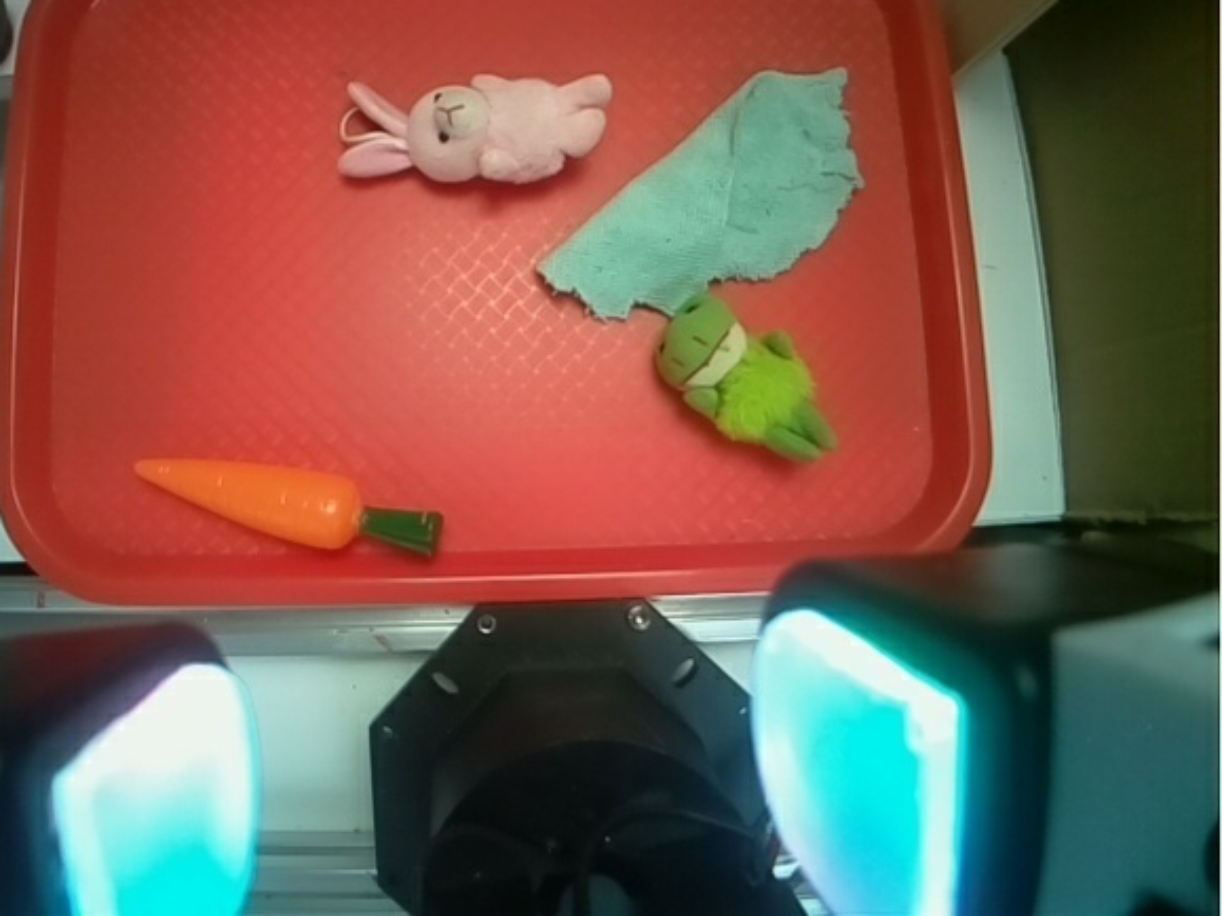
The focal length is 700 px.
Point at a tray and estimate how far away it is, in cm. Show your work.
Position in the image: (62, 283)
Edge pixels: (3, 254), (971, 254)
Apparent span = 971 - 3 = 968 px
Actual span: about 40.9 cm
Distance = focal length * actual span / apparent span = 700 * 40.9 / 968 = 29.6 cm
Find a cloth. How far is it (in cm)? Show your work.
Position in the image: (737, 188)
Edge pixels: (673, 151), (780, 274)
Apparent span = sqrt((780 - 673)^2 + (274 - 151)^2) = 163 px
Actual span: about 6.9 cm
Distance = focal length * actual span / apparent span = 700 * 6.9 / 163 = 29.6 cm
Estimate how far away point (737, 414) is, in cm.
26.8
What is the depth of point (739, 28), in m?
0.305
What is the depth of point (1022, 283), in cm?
30.7
